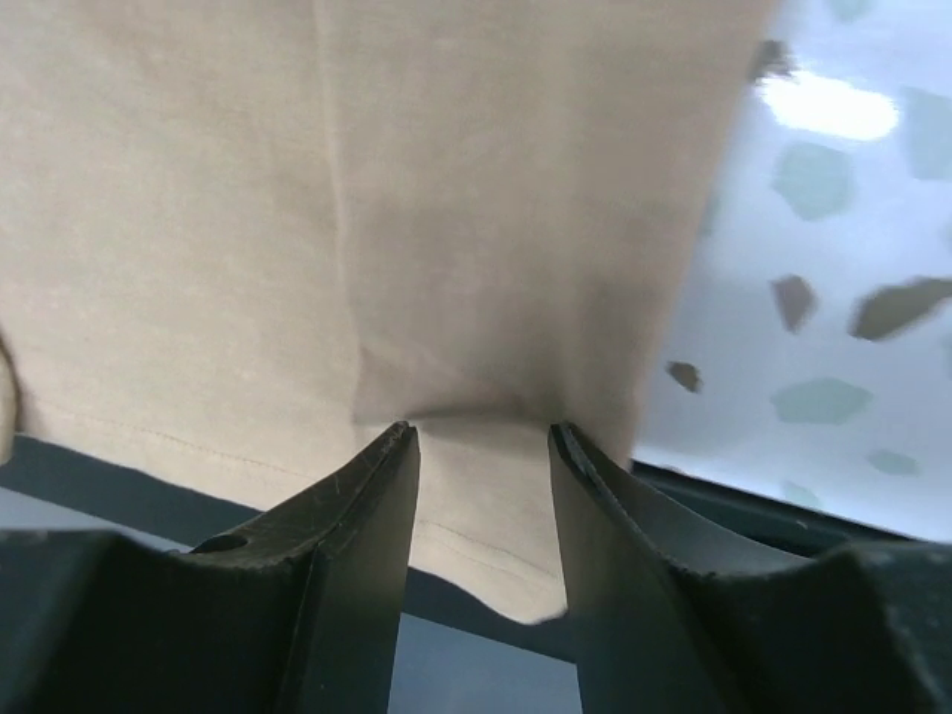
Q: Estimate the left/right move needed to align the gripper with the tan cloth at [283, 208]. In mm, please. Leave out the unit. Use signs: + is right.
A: -44
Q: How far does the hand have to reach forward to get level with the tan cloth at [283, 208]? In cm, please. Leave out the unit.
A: 2.8
